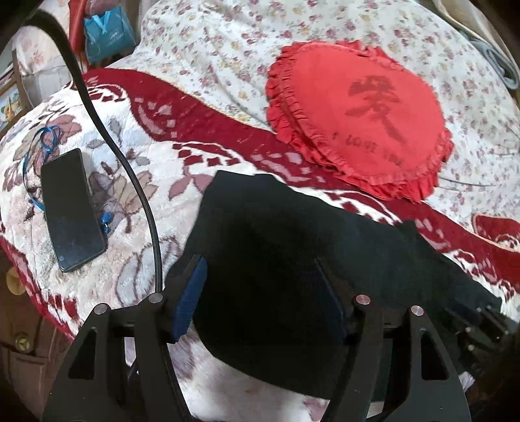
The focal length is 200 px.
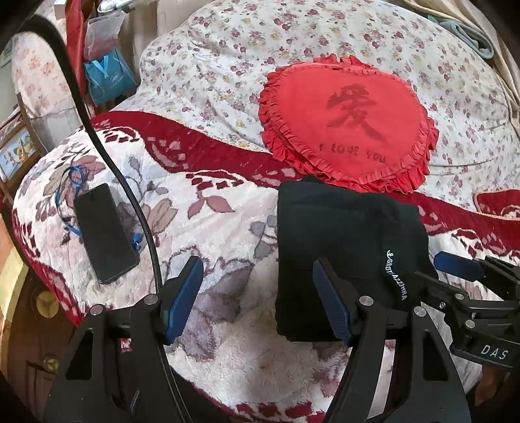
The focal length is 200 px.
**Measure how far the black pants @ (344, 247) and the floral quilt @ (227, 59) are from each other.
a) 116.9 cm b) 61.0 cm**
b)

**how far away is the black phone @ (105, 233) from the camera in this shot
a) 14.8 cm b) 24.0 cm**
b)

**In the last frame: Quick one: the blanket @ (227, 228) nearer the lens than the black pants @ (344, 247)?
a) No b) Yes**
a)

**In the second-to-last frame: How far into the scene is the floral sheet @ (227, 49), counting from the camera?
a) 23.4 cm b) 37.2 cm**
b)

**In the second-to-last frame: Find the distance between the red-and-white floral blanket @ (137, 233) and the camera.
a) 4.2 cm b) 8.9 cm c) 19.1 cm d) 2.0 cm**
c)

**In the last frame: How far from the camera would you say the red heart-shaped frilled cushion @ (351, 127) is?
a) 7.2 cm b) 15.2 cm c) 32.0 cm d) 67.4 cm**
c)

